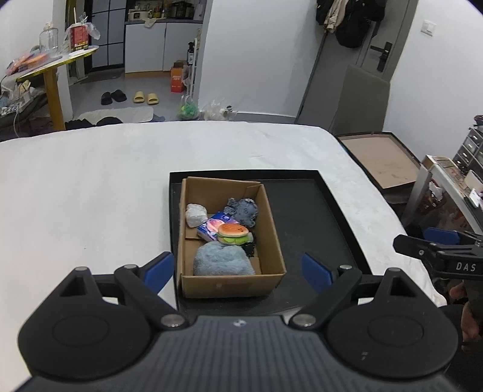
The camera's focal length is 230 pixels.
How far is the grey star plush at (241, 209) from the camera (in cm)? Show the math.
Physical size: about 6.6 cm
Edge pixels: (227, 202), (256, 216)
Apparent size = sqrt((256 - 227)^2 + (216 - 202)^2) = 32 px
Depth = focal length * physical size / apparent size = 230 * 6.6 / 32 = 47.4 cm
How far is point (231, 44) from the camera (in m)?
1.310
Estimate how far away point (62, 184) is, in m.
0.462
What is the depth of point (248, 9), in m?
1.114
